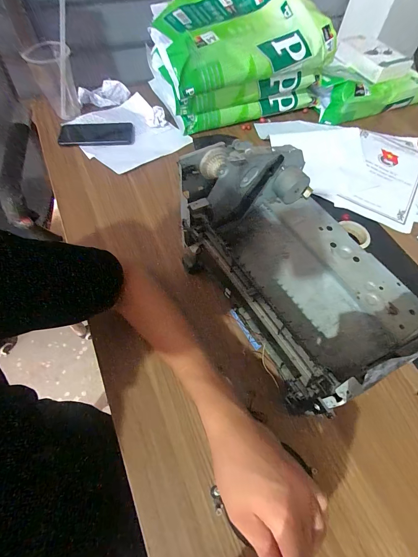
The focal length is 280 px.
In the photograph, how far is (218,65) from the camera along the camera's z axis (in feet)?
1.658

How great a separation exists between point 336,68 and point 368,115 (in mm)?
144

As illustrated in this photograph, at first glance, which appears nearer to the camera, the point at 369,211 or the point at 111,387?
the point at 111,387

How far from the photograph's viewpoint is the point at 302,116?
2.372ft

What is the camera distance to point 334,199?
57.3 centimetres

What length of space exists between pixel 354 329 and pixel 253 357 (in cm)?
14.3

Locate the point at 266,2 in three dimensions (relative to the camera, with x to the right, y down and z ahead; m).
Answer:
(0.116, -0.553, 0.565)

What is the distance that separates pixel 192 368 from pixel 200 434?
0.394 ft

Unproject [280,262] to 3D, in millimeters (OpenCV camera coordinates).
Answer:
(108, -23, 410)

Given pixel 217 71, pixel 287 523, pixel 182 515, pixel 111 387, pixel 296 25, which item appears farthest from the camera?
pixel 296 25

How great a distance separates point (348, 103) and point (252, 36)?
0.280 metres

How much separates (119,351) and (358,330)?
1.079 ft

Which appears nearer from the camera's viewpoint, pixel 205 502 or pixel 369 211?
pixel 205 502

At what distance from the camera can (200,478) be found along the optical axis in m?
0.329

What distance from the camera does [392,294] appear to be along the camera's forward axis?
369 mm

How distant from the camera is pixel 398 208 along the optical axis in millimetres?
560

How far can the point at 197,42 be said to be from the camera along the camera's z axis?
19.84 inches

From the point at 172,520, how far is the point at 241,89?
749 mm

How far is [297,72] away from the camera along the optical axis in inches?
23.63

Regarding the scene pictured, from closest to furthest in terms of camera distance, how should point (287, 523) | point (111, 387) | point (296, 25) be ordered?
1. point (287, 523)
2. point (111, 387)
3. point (296, 25)

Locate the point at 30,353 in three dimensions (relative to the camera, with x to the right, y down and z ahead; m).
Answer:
(-0.682, 0.290, 1.058)

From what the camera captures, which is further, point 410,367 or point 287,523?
point 410,367

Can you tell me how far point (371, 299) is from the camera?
363mm
